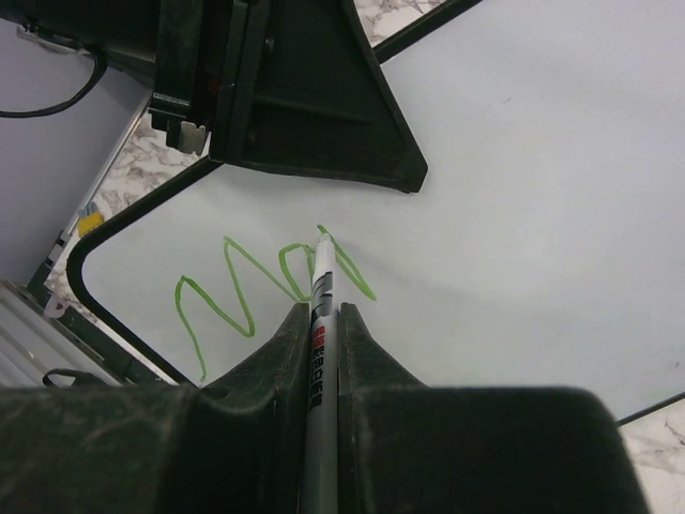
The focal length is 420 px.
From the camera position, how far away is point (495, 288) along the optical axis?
217mm

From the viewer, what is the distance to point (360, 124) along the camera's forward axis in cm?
15.7

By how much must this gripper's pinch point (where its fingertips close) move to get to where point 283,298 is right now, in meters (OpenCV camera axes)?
(-0.023, -0.001, 0.048)

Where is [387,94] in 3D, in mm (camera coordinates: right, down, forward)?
(15, -60, 152)

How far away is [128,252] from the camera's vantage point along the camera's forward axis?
177 mm

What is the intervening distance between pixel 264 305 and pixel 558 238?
0.482ft

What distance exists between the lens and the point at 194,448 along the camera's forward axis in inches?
1.26

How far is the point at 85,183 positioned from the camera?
56.1 centimetres

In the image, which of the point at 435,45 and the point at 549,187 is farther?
the point at 549,187

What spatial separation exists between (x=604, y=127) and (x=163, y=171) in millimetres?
461

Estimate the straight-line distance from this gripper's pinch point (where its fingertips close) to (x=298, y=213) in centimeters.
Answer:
5.2

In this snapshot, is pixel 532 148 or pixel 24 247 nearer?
pixel 532 148

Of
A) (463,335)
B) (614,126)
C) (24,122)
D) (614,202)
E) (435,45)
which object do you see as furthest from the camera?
(24,122)

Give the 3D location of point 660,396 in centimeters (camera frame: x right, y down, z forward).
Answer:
(22.2, 9.6, 29.2)

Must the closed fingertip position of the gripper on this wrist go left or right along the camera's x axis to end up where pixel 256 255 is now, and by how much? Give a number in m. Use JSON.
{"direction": "left", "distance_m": 0.033}

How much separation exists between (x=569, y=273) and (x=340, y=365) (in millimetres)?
176

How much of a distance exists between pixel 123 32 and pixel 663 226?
24.7 centimetres

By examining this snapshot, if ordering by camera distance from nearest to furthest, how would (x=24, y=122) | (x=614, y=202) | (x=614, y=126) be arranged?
(x=614, y=126), (x=614, y=202), (x=24, y=122)

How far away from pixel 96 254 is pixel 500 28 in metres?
0.183

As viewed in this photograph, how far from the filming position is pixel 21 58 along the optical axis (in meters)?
0.444

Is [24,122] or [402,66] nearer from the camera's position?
[402,66]

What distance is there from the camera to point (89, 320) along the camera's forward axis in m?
0.487

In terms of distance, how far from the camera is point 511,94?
0.541 feet

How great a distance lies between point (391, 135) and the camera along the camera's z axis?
162 mm

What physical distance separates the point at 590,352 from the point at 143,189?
19.02 inches

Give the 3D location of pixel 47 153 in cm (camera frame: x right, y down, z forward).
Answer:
(-36.4, -12.9, 50.8)

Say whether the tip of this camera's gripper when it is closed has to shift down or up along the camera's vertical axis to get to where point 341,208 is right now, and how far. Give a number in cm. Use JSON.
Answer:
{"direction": "up", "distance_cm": 4.2}
